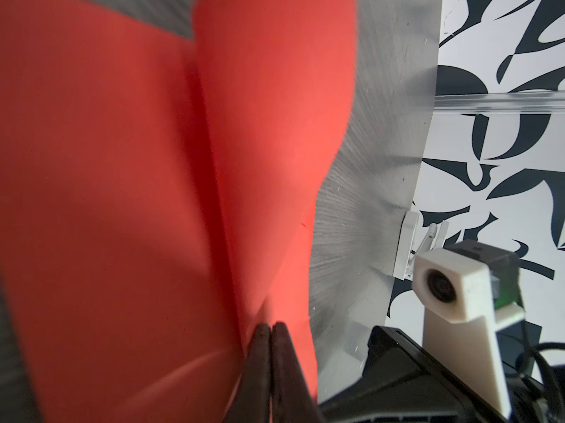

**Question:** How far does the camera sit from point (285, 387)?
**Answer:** Approx. 64 mm

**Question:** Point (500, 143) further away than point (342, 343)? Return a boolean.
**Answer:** True

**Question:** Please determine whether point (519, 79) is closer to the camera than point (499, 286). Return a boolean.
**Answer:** False

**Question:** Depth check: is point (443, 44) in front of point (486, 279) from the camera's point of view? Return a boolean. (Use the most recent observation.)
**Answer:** False

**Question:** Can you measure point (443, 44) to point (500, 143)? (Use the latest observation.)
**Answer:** Approx. 305 mm

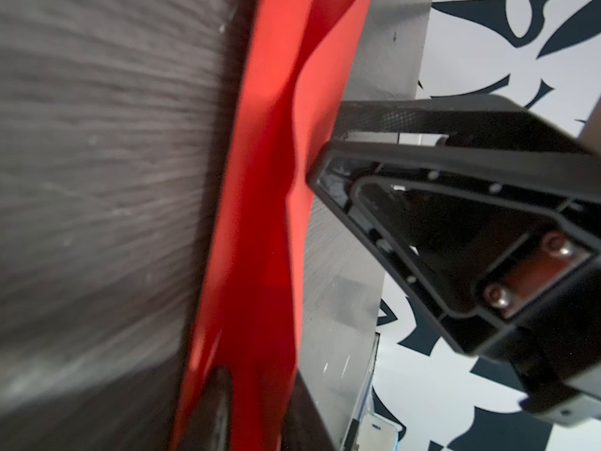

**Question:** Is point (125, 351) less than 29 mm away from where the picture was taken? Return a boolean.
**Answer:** False

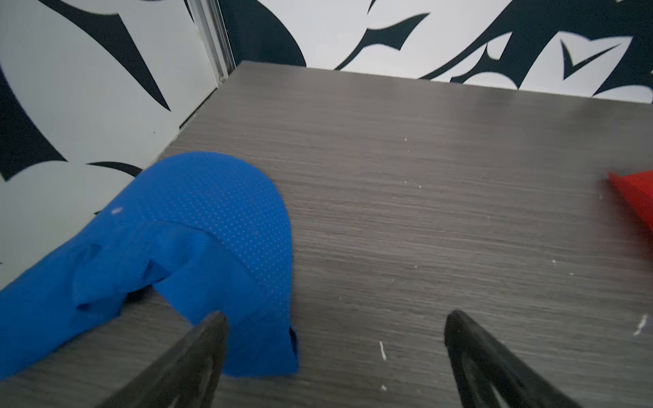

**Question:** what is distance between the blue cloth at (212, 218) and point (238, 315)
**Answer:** Approx. 65 mm

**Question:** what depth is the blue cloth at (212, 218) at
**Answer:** Approx. 159 mm

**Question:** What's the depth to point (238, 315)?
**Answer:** Approx. 129 mm

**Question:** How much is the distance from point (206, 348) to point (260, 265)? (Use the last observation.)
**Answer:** Approx. 71 mm

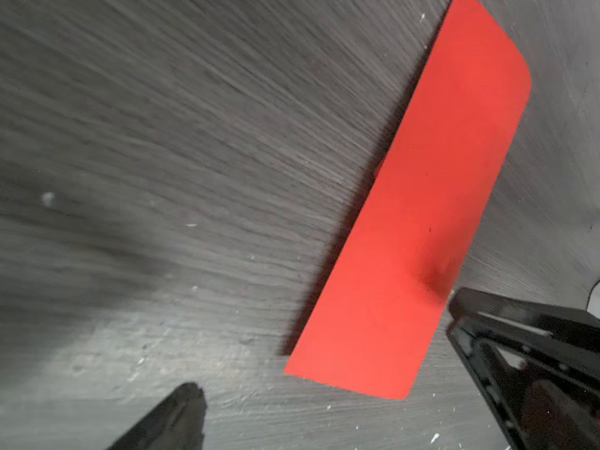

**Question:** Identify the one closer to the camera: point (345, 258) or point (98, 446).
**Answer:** Point (98, 446)

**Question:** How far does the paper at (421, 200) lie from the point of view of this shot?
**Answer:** Approx. 186 mm

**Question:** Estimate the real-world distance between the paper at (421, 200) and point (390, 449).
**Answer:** Approx. 173 mm

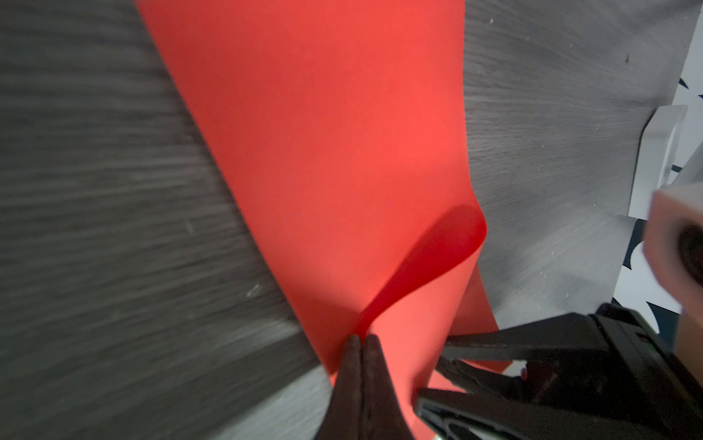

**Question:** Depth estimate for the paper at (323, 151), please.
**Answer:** Approx. 71 mm

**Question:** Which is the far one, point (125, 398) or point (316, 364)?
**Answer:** Point (316, 364)

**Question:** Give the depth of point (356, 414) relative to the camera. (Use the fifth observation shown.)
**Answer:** Approx. 60 mm

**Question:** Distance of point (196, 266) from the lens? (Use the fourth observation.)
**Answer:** Approx. 131 mm

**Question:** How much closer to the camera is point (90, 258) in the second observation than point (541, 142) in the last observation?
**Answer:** 106 mm

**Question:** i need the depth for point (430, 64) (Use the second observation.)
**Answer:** Approx. 591 mm

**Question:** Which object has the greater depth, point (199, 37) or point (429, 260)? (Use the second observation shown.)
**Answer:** Point (429, 260)

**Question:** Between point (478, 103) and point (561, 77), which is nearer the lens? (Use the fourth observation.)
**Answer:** Point (478, 103)

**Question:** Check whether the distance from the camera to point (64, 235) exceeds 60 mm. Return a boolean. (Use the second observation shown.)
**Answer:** False

